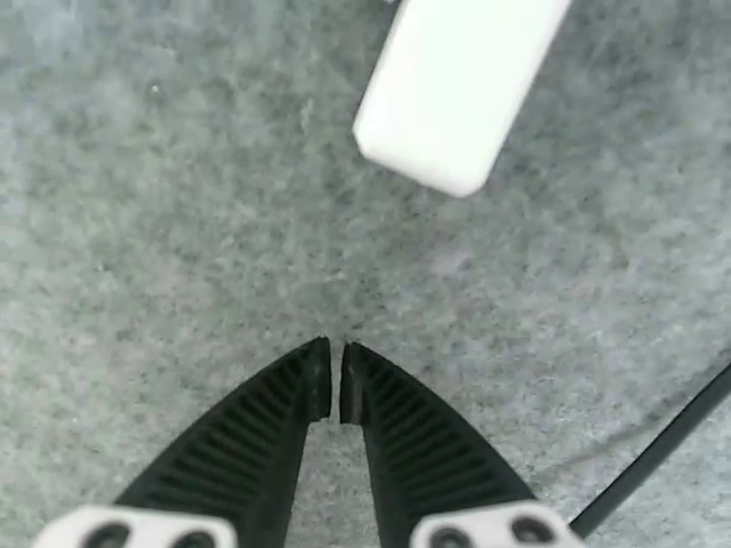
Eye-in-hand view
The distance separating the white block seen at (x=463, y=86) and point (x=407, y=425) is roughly 6.1 cm.
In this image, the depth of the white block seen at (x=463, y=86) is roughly 7.2 cm.
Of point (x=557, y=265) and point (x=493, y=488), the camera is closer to point (x=493, y=488).
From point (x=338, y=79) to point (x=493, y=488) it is 7.9 cm.
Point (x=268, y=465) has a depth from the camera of 8.8 cm.
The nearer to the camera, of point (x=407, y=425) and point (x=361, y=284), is point (x=407, y=425).
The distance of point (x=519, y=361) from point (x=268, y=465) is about 6.9 cm.
